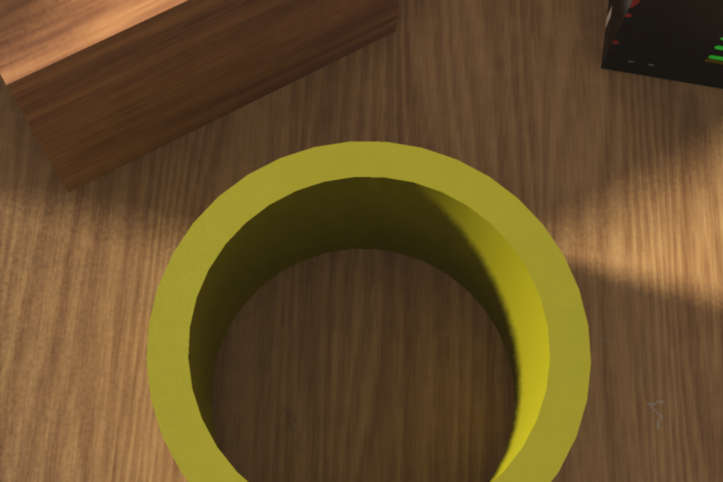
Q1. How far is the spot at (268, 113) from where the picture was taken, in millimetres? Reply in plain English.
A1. Relative to the camera, the spot at (268, 113) sits at a depth of 307 millimetres.

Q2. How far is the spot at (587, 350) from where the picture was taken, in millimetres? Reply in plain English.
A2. Relative to the camera, the spot at (587, 350) sits at a depth of 237 millimetres.

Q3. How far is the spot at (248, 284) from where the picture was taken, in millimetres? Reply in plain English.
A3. Relative to the camera, the spot at (248, 284) sits at a depth of 278 millimetres.

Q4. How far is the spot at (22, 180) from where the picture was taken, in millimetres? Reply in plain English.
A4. Relative to the camera, the spot at (22, 180) sits at a depth of 298 millimetres.

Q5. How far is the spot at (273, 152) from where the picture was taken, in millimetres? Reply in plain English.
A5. Relative to the camera, the spot at (273, 152) sits at a depth of 303 millimetres.

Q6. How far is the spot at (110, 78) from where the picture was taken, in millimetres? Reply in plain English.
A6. Relative to the camera, the spot at (110, 78) sits at a depth of 260 millimetres.

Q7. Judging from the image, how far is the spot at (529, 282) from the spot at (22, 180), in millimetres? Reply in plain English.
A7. The distance from the spot at (529, 282) to the spot at (22, 180) is 140 millimetres.

